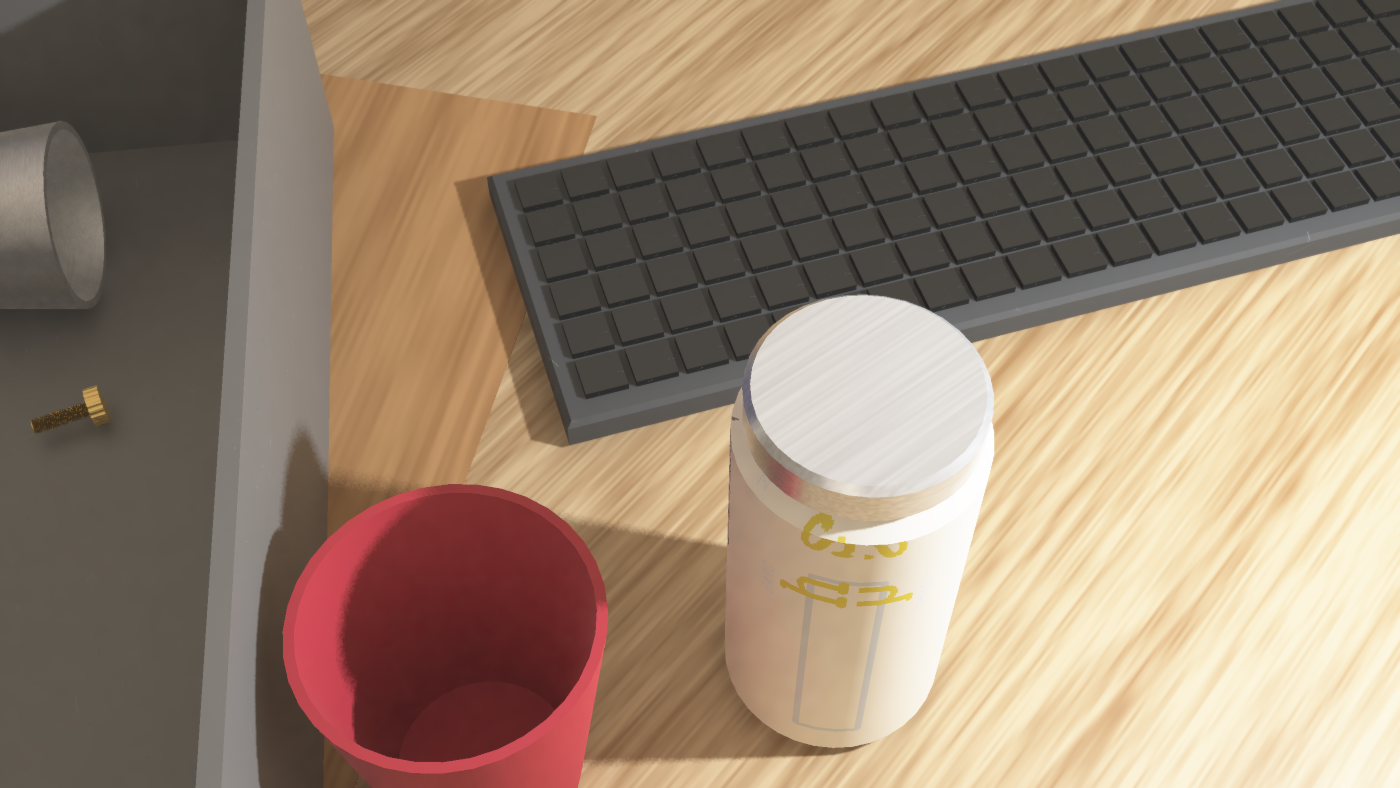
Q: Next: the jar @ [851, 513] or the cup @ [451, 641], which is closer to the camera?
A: The jar.
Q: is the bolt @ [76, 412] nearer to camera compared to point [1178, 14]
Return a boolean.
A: True
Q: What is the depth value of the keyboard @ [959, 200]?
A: About 622 mm.
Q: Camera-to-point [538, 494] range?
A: About 562 mm.
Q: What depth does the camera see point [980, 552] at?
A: About 548 mm.
